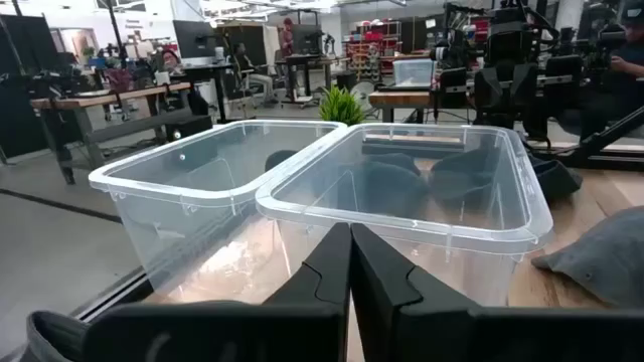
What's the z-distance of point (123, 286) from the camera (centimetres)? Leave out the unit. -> 36.0
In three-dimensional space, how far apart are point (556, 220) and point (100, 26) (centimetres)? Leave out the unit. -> 502.0
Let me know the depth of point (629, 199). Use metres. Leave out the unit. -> 0.487
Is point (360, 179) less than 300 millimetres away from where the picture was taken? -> No
